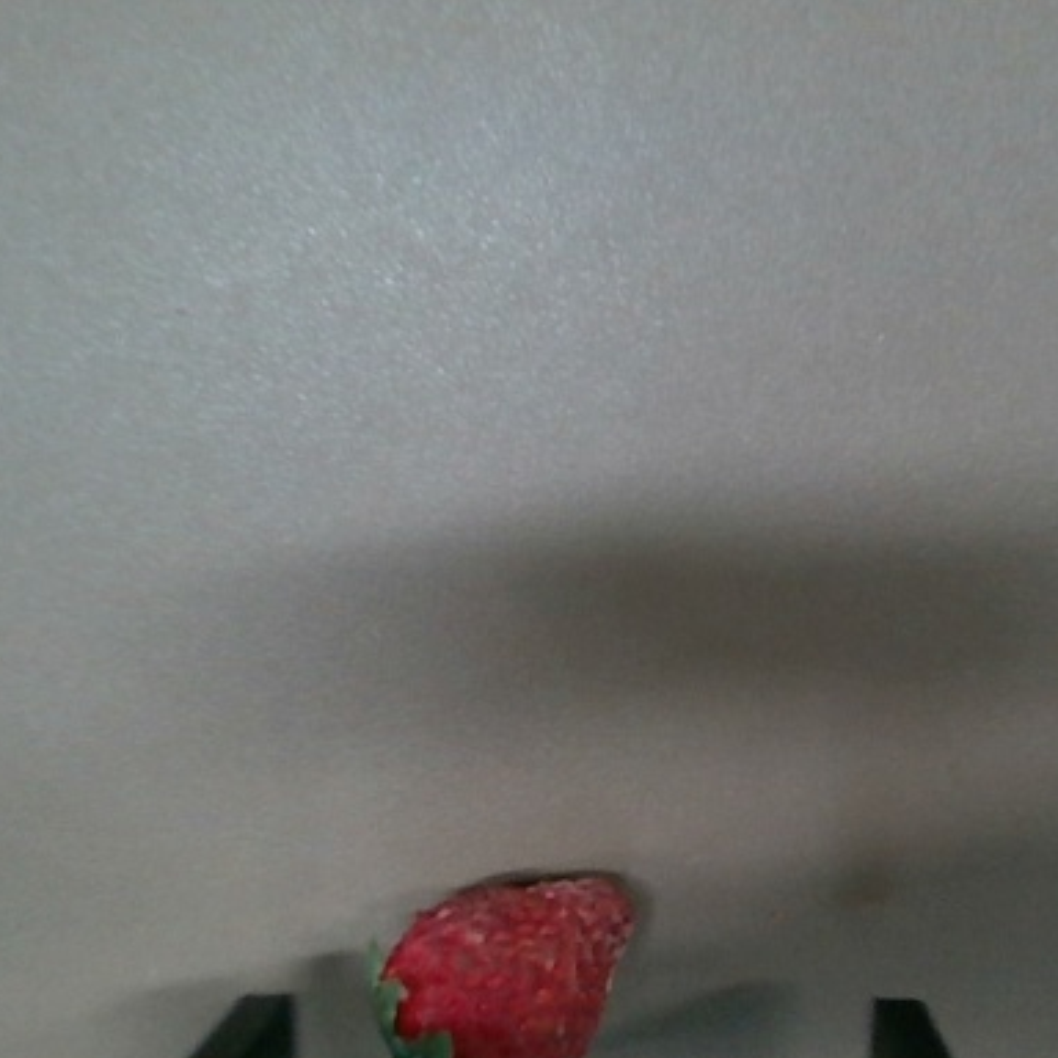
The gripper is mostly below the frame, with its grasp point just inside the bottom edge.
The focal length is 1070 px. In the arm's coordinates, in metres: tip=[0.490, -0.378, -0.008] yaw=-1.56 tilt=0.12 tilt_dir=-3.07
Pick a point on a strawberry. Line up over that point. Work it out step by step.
Strawberry: pixel (491, 987)
Going straight down, the gripper lands at: (583, 1030)
Error right in the image ≈ -0.010 m
Error up in the image ≈ 0.023 m
Image right, in the arm's axes = (cos(yaw), sin(yaw)) = (cos(-1.56), sin(-1.56)) = (0.011, -1.000)
Image up, in the arm's axes = (-sin(yaw), cos(yaw)) = (1.000, 0.011)
Move = error right × image right + error up × image up = -0.010 × (0.011, -1.000) + 0.023 × (1.000, 0.011) = (0.023, 0.010) m
Goal = tip + move = (0.490, -0.378) + (0.023, 0.010) = (0.513, -0.368) m
Distance to move = √(0.023² + 0.010²) = 0.025 m
Lined up already (within 0.02 m)? 0.025 ≥ 0.02, so no
